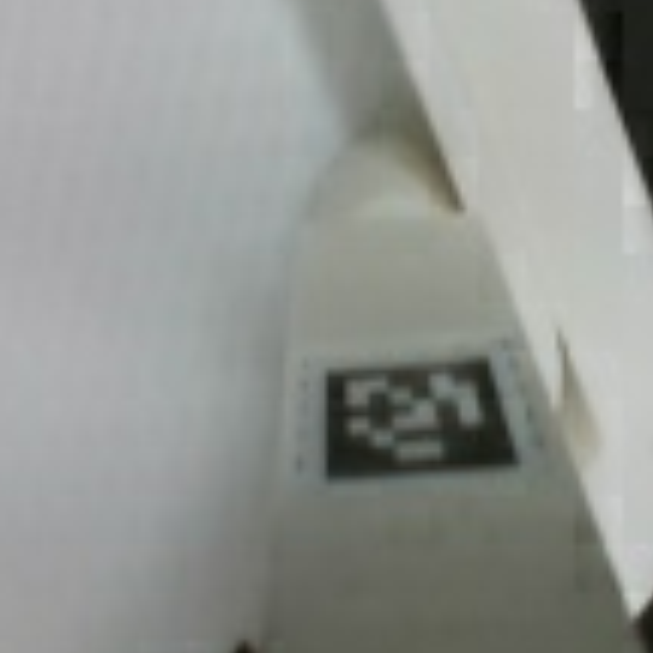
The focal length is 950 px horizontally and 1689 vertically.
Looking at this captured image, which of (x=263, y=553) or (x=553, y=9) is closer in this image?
(x=553, y=9)

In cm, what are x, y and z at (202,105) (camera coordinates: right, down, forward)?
(-2.4, -2.4, 18.5)

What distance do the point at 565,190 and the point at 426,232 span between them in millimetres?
25

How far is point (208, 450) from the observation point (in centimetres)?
19.8

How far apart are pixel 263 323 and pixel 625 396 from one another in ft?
0.233

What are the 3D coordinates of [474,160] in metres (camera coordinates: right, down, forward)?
(0.025, -0.016, 0.161)

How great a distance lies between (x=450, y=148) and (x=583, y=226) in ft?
0.082

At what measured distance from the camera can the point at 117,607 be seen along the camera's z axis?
204 mm

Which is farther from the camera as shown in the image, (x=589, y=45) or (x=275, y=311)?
(x=275, y=311)

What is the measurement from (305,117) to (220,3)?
0.066 ft

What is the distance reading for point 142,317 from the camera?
0.193m

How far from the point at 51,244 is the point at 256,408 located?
0.044 m

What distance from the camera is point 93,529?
20.1 cm

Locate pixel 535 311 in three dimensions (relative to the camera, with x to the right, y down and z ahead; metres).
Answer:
(0.037, -0.001, 0.166)

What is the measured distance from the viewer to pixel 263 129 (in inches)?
7.31

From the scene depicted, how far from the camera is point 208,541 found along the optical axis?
0.662 ft

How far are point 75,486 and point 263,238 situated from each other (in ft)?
0.158

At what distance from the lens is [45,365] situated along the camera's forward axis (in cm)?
19.4

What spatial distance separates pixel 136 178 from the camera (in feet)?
0.615

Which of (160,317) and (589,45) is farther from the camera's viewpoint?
(160,317)

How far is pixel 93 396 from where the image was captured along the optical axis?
19.6 centimetres
